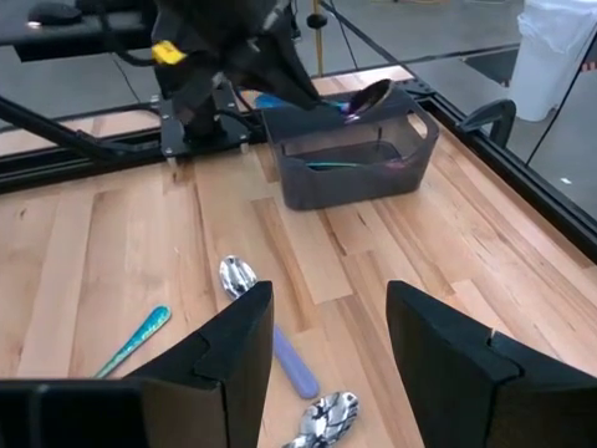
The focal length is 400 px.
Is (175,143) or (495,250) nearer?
(495,250)

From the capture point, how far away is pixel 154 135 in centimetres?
61.6

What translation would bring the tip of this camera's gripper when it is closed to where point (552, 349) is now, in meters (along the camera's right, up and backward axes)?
(0.212, -0.090, -0.242)

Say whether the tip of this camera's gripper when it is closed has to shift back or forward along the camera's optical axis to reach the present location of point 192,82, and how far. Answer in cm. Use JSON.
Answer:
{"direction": "forward", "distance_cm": 21.2}

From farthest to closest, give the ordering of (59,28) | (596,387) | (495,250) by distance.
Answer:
(59,28) → (495,250) → (596,387)

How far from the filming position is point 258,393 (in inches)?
3.23

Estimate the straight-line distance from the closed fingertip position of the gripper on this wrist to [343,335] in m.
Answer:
0.277

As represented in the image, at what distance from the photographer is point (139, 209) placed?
0.516 m

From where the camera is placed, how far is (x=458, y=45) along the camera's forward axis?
2.976 meters

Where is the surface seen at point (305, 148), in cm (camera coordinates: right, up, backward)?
(1.0, 10.8, -58.2)

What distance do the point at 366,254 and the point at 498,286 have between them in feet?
0.443

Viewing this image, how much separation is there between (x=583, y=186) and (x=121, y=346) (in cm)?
202.3

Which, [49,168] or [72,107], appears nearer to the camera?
[49,168]

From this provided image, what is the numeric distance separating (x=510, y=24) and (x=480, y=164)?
134.89 inches

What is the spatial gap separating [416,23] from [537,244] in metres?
3.445

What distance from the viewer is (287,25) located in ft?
1.156

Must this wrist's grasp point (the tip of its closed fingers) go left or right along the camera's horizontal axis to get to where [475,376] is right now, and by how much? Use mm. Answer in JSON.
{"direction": "right", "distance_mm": 19}

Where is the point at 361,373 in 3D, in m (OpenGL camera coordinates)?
(0.054, -0.128, -0.344)

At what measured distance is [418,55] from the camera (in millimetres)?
2876

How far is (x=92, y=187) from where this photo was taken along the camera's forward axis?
55.7cm

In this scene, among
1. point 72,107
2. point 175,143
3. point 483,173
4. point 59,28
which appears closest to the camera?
point 483,173

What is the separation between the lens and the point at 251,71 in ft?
1.120

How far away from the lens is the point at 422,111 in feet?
1.698

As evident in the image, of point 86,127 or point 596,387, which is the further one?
point 86,127

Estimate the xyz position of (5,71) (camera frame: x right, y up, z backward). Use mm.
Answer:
(-2117, 1102, -2904)

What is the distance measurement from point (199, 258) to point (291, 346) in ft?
0.502

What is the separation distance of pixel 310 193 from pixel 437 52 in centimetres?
285.9
